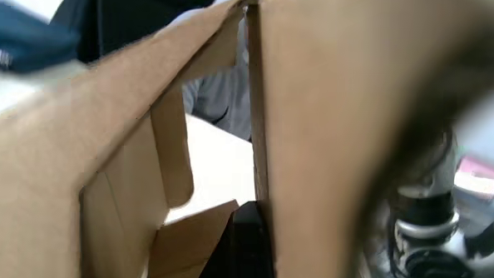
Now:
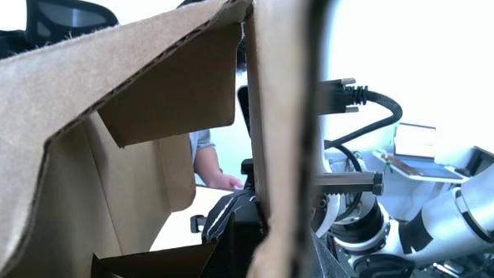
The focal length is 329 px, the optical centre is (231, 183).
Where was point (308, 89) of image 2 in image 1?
moved
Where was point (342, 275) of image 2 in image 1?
on the gripper
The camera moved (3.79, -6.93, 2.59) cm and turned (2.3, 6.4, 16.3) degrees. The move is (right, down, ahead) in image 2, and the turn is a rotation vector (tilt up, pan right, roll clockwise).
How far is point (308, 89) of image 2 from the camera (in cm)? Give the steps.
In image 1: it moved, so can't triangulate
Depth ~ 6.4 cm
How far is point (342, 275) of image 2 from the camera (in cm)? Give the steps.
In image 1: it moves with the camera, so can't triangulate
Depth ~ 7.3 cm
